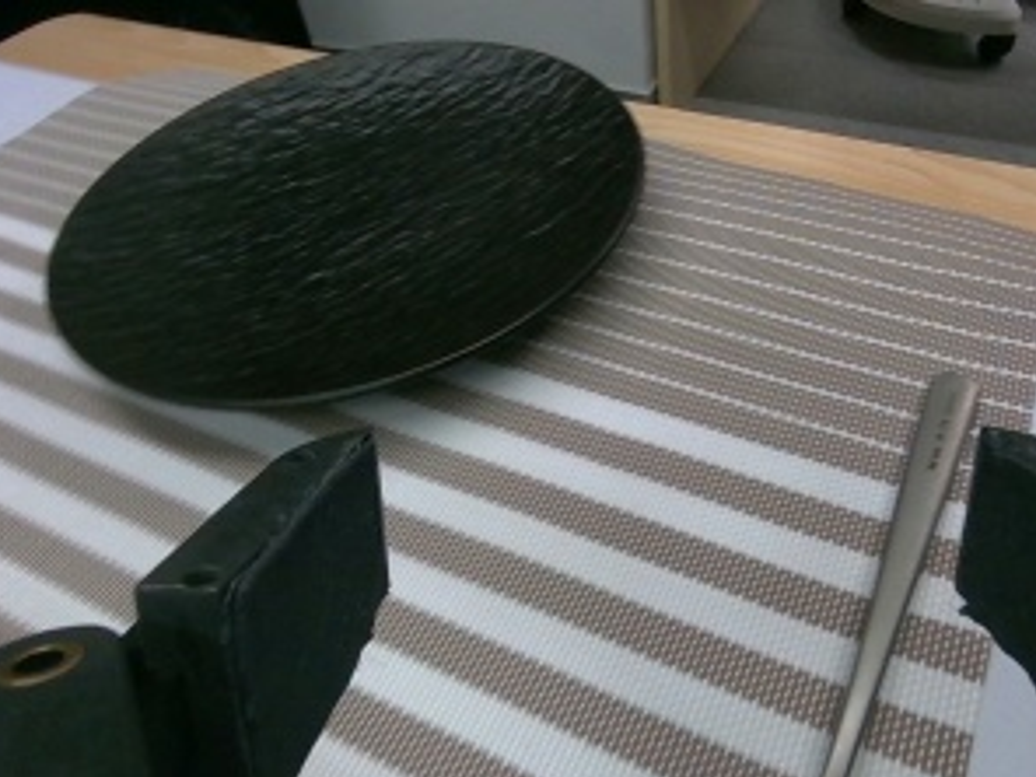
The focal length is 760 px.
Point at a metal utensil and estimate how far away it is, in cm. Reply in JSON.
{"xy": [946, 414], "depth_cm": 21.0}
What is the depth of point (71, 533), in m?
0.210
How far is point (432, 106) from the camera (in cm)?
31.0
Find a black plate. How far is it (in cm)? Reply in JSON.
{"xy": [365, 211], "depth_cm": 28.2}
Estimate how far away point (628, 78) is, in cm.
138.5
